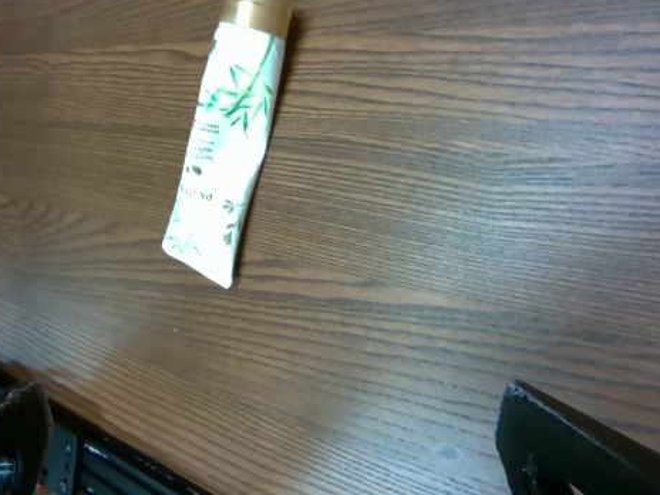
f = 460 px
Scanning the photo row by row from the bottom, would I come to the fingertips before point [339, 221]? Yes
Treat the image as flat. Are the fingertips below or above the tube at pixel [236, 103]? Below
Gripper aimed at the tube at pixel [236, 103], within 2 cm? No
